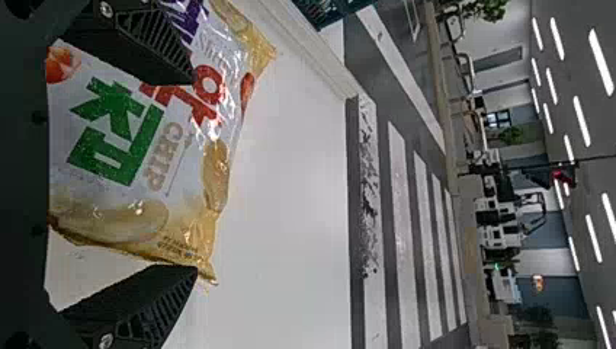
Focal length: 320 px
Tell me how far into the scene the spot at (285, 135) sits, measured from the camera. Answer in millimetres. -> 424mm
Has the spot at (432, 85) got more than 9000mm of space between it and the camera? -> no
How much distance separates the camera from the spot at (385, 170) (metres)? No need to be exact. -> 3.05m
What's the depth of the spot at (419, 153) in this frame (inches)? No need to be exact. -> 171in
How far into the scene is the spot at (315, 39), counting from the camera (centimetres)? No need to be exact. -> 47cm
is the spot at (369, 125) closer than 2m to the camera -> no
